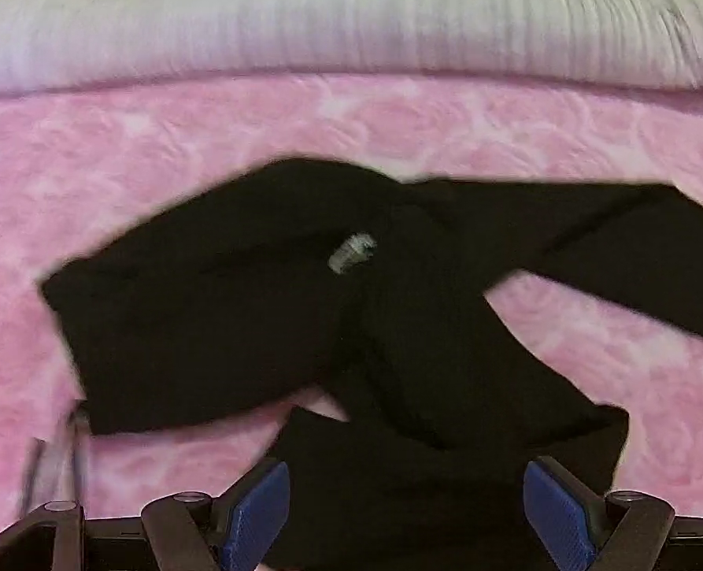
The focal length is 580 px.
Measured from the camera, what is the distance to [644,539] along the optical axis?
73 millimetres

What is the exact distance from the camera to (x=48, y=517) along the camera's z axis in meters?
0.08

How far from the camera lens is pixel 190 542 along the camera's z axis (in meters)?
0.08

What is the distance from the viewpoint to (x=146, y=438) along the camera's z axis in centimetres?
44.5

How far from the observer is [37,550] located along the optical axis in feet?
0.25

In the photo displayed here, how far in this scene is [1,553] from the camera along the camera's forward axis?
7.0 cm
